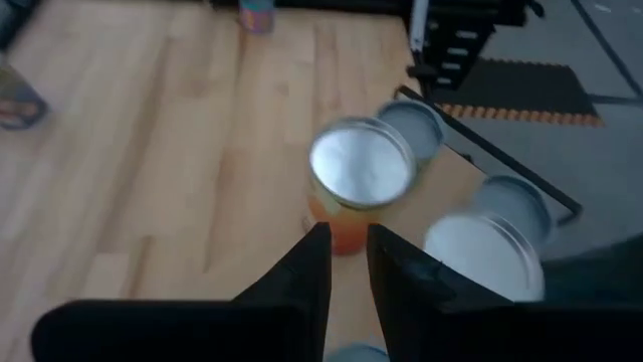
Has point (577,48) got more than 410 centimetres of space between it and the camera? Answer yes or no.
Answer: No.
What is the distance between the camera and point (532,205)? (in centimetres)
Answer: 26.8
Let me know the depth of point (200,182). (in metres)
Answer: 0.467
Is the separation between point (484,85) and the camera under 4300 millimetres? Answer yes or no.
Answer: Yes.
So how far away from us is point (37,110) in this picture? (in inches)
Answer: 19.0
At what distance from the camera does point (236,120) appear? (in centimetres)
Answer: 52.9
